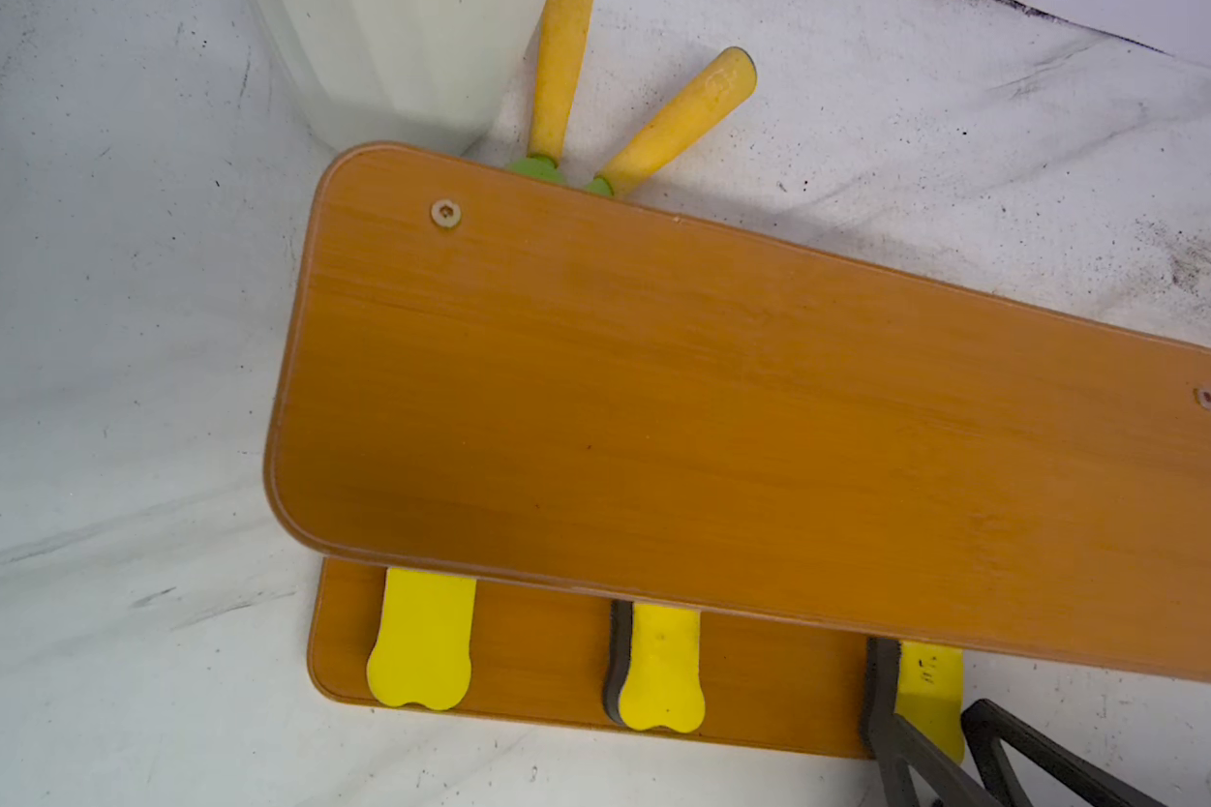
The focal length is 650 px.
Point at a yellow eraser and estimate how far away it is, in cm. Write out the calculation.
Location: (421, 651)
Edges: (378, 635), (469, 646)
Span in pixels = √((469 − 378)² + (646 − 635)²) = 92 px
Actual span ≈ 3.5 cm
Depth = focal length × actual span / span in pixels = 650 × 3.5 / 92 = 24.7 cm
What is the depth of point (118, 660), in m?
0.255
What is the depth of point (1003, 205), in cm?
40.0
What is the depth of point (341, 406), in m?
0.146
